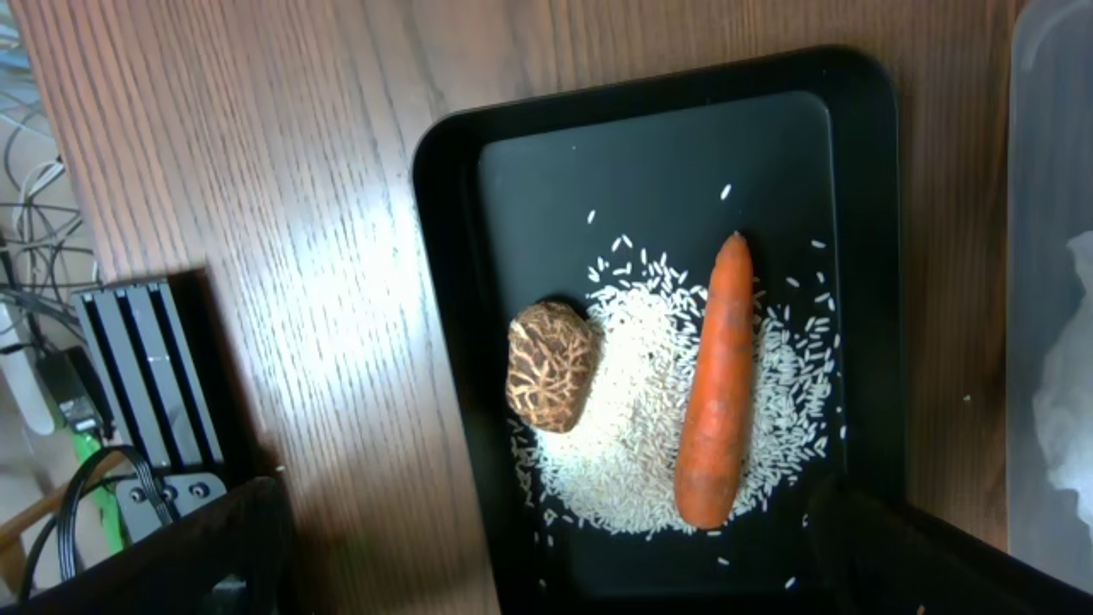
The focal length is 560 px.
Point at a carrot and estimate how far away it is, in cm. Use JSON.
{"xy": [719, 409], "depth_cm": 24.7}
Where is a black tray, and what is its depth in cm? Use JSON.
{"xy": [776, 127], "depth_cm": 23.7}
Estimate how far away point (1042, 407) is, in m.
0.24
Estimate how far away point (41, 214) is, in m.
0.94
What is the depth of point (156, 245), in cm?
29.8
